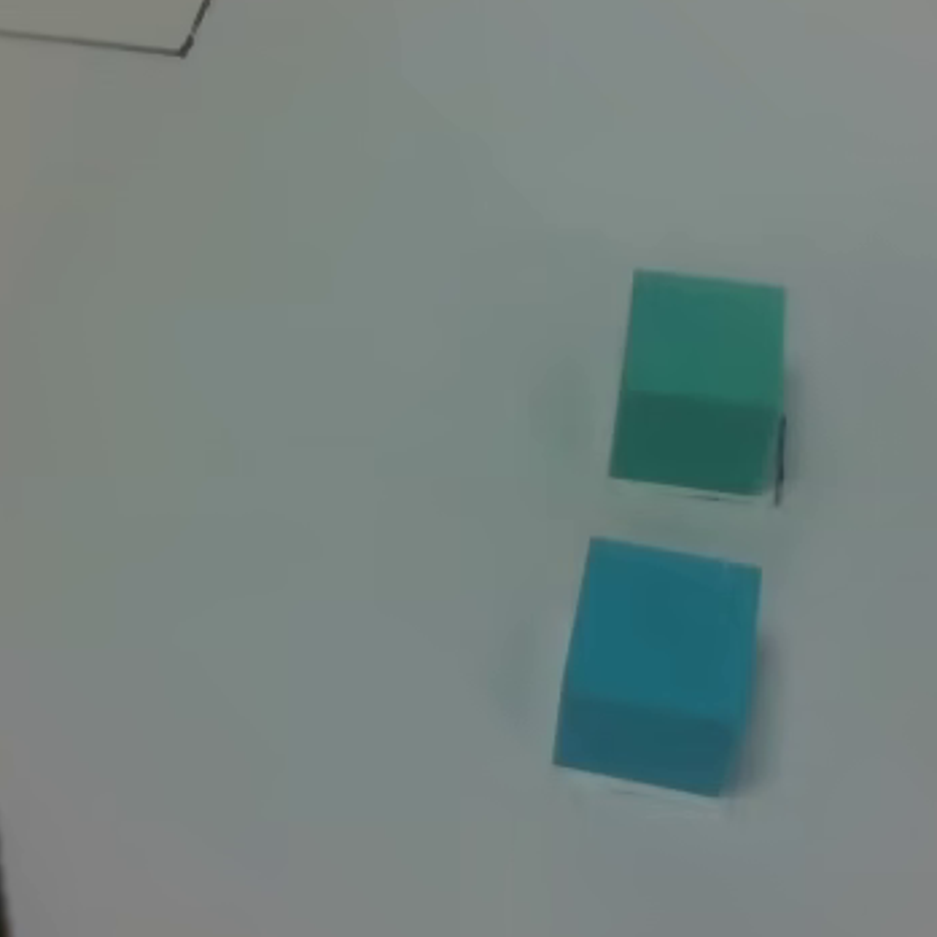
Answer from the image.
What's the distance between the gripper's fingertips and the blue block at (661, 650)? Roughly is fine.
around 244 mm
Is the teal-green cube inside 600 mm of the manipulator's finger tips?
yes
